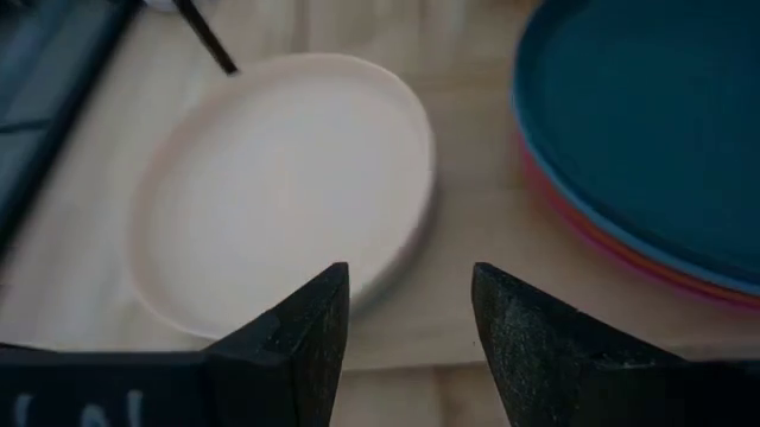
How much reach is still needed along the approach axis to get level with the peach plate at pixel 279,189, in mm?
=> Still 132 millimetres.
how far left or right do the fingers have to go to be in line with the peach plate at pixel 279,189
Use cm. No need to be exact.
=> About 7 centimetres to the left.
